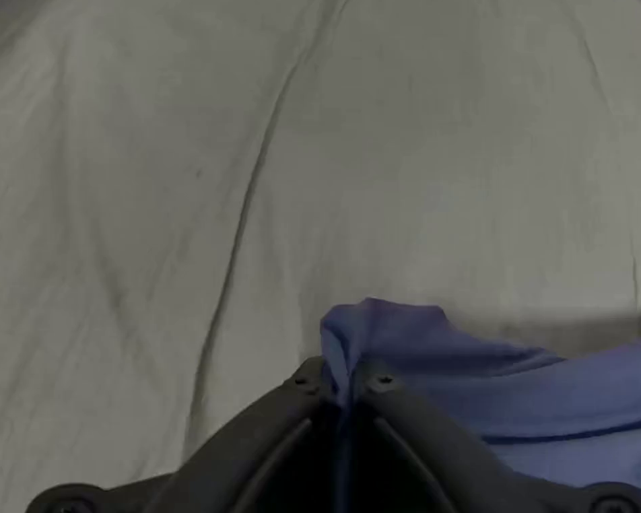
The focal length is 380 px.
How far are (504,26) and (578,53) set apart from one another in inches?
3.49

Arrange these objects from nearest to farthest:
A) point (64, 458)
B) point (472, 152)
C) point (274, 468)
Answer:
point (274, 468) < point (64, 458) < point (472, 152)

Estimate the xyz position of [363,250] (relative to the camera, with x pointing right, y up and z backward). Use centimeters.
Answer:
(2.4, 0.3, -21.3)

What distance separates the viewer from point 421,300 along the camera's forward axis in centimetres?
20.2

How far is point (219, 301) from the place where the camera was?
0.656ft

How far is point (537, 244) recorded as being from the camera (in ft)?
0.705

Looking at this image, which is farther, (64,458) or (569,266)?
(569,266)

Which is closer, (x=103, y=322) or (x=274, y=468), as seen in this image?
(x=274, y=468)

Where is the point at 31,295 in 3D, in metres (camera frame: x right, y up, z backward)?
(-0.179, -0.031, -0.196)

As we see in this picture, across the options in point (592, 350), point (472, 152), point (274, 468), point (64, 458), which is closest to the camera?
point (274, 468)

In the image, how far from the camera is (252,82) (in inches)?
10.48

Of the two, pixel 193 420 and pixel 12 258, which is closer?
pixel 193 420

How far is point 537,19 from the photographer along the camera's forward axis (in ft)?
1.077

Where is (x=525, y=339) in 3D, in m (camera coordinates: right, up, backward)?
(0.113, -0.049, -0.192)

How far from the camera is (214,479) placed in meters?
0.062

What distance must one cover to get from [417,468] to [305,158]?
0.663 feet

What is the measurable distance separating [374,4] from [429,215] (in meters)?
0.244

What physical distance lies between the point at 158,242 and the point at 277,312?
0.270 feet

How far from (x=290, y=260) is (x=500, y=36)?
0.306 m

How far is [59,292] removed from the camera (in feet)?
0.650

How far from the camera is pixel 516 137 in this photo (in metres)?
0.250

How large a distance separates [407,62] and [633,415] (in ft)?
0.998

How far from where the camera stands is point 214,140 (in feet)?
0.798
